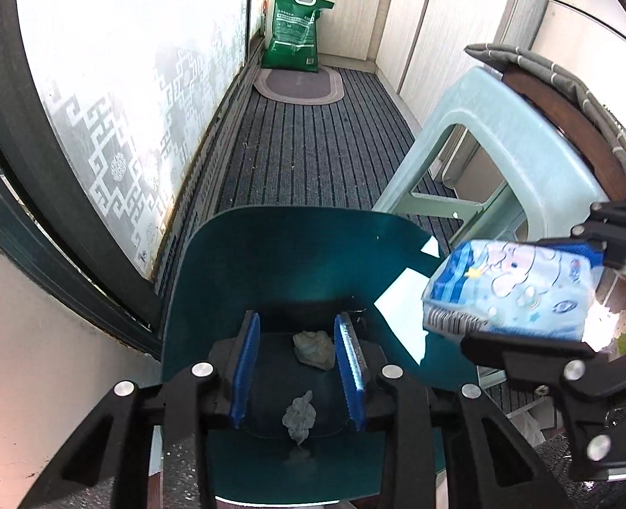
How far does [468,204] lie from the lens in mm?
468

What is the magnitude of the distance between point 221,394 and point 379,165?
0.77m

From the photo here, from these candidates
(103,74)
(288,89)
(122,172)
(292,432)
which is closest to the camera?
(103,74)

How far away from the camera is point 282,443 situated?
1.083 feet

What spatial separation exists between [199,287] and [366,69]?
57.57 inches

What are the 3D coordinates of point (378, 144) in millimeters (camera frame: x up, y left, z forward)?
(350, -215, 801)

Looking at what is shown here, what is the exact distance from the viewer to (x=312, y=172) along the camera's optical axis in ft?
2.22

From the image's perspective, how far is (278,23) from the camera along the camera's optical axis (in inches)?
34.70

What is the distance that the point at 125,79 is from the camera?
0.582 ft

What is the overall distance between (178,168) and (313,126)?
54.8 centimetres

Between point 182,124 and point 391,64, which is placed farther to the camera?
point 391,64

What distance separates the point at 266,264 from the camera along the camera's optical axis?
0.28 metres

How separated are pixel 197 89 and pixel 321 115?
54.3cm

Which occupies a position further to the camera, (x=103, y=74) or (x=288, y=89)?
(x=288, y=89)

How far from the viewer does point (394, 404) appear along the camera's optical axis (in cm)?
6.7

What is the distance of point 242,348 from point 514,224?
22.74 inches

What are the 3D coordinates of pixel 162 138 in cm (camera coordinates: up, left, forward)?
(15.8, 20.3, 30.4)

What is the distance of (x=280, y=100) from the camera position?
0.87 meters

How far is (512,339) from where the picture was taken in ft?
0.23

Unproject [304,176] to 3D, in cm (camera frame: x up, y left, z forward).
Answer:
(19.4, 2.1, 66.3)

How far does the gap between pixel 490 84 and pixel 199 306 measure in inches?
12.99

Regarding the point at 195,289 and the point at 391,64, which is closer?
the point at 195,289

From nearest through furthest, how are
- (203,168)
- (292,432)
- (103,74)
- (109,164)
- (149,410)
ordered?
(149,410) → (103,74) → (109,164) → (292,432) → (203,168)
